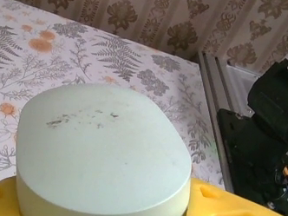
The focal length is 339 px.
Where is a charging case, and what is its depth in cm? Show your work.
Position in the image: (105, 169)
Edges: (17, 182), (190, 182)
Apparent size = 190 - 17 = 173 px
Physical size ~ 3.4 cm
Distance from the camera = focal length * physical size / apparent size = 339 * 3.4 / 173 = 6.7 cm
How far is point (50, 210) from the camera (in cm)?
6.1
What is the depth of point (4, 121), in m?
0.415
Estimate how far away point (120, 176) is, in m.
0.065
